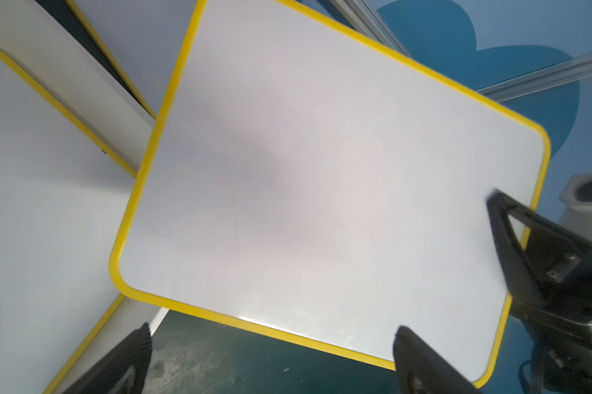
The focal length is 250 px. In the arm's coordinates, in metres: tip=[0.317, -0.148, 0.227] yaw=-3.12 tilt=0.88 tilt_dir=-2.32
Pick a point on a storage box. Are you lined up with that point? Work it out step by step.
Storage box: at (54, 66)
Going straight down, the gripper lands at: (194, 286)
Error right in the image ~ -0.077 m
Error up in the image ~ 0.149 m
Image right, in the arm's axes = (cos(yaw), sin(yaw)) = (cos(-3.12), sin(-3.12)) = (-1.000, -0.022)
Image up, in the arm's axes = (-sin(yaw), cos(yaw)) = (0.022, -1.000)
Move = error right * image right + error up * image up = -0.077 * (-1.000, -0.022) + 0.149 * (0.022, -1.000) = (0.080, -0.147) m
Target = tip + move = (0.317, -0.148) + (0.080, -0.147) = (0.397, -0.295) m
Length of the move = sqrt(0.080**2 + (-0.147)**2) = 0.167 m
Lined up (within 0.02 m)? 0.167 >= 0.02, so no
